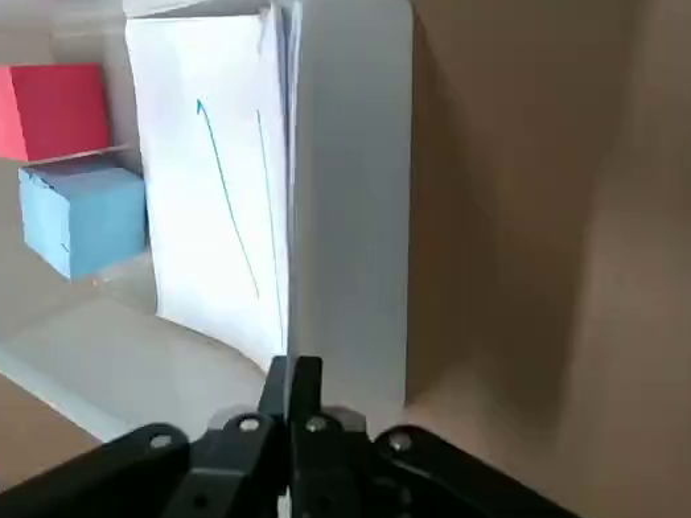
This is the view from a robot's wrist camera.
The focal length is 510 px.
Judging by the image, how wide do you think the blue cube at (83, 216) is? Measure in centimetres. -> 8.5 cm
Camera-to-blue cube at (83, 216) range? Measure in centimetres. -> 33.1 cm
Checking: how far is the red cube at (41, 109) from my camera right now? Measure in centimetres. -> 33.1 cm
